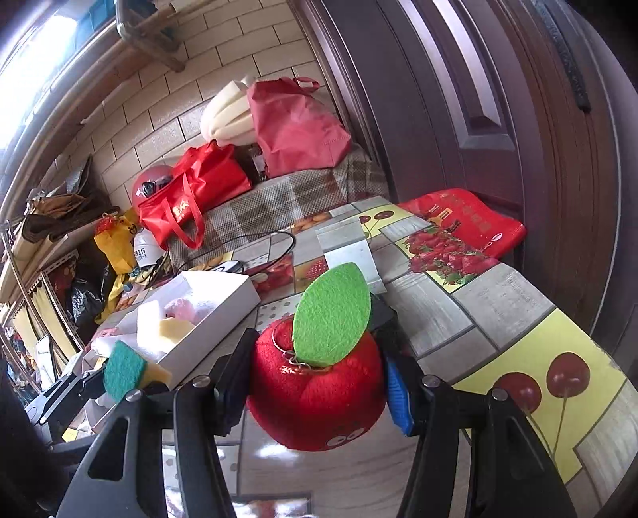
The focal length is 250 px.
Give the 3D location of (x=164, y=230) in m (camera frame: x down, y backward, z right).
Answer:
(-0.126, -0.670, -0.484)

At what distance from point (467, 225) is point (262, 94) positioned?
0.649 meters

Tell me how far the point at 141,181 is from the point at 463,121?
1.072 m

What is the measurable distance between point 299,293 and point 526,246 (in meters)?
0.489

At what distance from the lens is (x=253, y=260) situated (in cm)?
51.2

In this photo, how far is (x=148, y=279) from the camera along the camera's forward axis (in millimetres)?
792

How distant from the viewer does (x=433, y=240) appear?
0.999 feet

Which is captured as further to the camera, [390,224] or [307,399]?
[390,224]

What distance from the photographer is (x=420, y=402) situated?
0.209ft

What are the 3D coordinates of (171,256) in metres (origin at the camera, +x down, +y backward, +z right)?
(-0.046, -0.741, -0.497)

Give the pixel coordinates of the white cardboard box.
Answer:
(215,307)

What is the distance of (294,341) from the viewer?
82 mm

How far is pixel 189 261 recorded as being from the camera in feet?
2.474

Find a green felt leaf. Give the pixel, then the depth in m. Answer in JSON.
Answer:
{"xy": [332, 317], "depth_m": 0.082}

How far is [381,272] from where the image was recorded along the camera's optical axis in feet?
0.987

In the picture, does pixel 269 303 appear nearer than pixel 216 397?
No

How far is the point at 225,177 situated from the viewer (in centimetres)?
66.4

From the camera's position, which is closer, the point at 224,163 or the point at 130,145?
the point at 224,163

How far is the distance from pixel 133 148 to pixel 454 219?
4.387 ft
